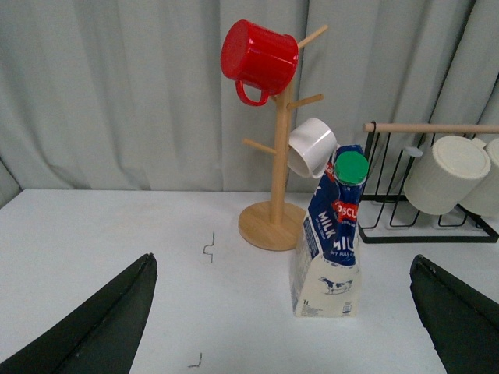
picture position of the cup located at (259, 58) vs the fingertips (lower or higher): higher
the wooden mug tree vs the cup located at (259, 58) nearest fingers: cup
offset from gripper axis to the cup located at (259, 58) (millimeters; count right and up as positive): (2, 26)
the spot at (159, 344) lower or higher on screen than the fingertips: lower
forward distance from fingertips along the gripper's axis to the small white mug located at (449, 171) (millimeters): 284
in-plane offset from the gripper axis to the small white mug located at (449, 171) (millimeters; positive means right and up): (252, -108)
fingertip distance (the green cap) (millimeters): 211
